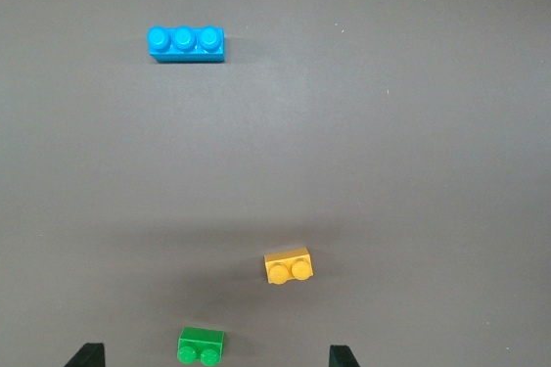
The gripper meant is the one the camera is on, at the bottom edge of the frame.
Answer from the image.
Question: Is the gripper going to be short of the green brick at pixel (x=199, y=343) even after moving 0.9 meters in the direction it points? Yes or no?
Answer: no

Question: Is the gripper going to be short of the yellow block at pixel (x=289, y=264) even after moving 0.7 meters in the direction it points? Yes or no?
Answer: no

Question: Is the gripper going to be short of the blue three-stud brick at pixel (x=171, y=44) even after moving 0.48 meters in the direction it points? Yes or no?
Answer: no

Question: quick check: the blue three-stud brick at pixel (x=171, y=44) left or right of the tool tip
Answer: left

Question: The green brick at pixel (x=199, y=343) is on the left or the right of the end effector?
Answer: left

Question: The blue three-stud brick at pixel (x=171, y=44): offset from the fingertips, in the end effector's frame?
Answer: left: 79 millimeters; up: 241 millimeters; forward: 330 millimeters

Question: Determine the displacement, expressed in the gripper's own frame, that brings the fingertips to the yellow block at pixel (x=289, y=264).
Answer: right: 72 millimeters; down: 42 millimeters; forward: 344 millimeters

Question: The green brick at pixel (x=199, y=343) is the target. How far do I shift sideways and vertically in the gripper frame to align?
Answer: left: 53 millimeters; down: 160 millimeters

